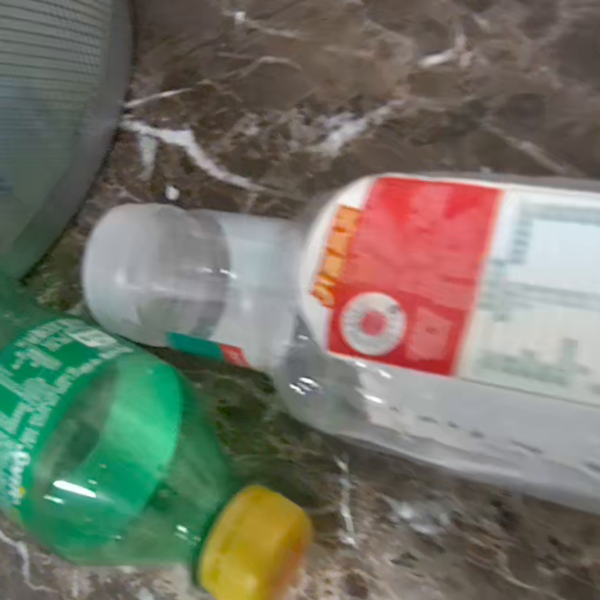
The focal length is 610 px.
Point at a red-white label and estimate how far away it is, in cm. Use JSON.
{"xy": [404, 290], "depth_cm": 13.0}
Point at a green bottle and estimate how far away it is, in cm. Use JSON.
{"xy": [78, 433], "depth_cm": 16.1}
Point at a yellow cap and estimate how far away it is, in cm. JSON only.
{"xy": [259, 538], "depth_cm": 14.9}
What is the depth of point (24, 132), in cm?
22.4
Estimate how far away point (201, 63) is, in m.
0.247
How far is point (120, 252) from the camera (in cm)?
18.0
